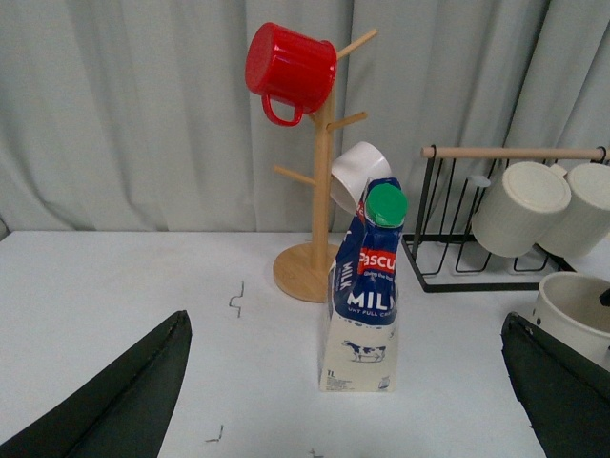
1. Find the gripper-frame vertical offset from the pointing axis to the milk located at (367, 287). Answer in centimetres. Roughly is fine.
Shift 12cm down.
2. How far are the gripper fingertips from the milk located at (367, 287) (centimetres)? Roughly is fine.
The gap is 21cm.
